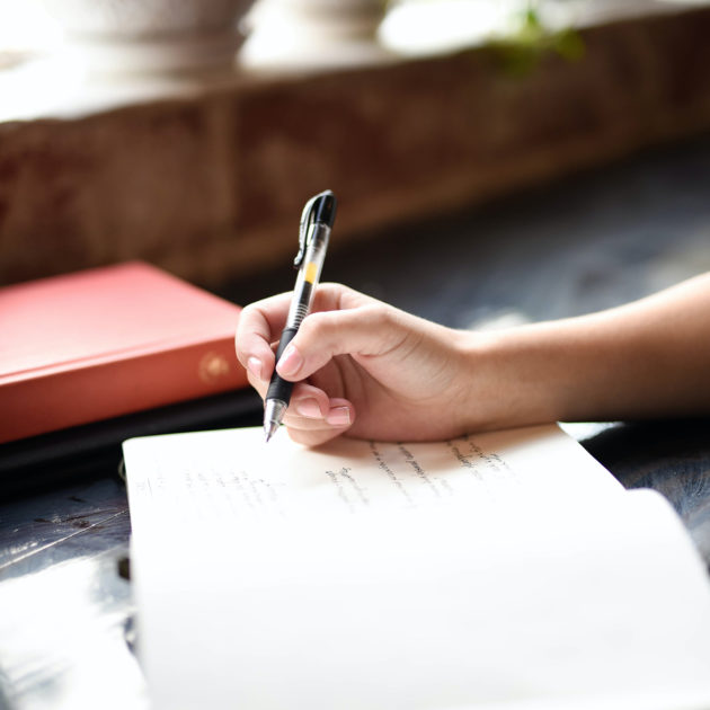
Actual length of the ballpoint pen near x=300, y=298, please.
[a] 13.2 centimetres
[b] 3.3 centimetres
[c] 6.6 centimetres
[a] 13.2 centimetres

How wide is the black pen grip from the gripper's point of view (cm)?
1.1 centimetres

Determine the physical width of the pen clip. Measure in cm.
0.4 centimetres

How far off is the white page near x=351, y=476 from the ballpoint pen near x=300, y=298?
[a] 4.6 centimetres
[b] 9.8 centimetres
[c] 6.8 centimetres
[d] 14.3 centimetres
[b] 9.8 centimetres

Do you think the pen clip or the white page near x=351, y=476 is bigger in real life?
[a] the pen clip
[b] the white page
[b] the white page

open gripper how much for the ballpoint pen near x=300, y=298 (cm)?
1.0 centimetres

